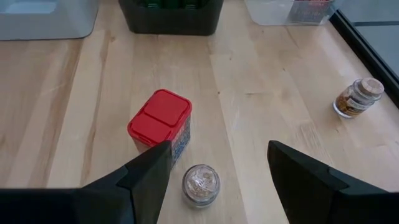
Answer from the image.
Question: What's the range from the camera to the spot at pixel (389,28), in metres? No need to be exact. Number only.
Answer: 1.98

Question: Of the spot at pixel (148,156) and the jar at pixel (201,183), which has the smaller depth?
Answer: spot at pixel (148,156)

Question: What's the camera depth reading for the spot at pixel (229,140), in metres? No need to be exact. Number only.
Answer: 0.29

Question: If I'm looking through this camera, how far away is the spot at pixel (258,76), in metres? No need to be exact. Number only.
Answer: 0.36

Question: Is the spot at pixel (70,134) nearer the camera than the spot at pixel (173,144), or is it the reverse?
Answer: spot at pixel (173,144)

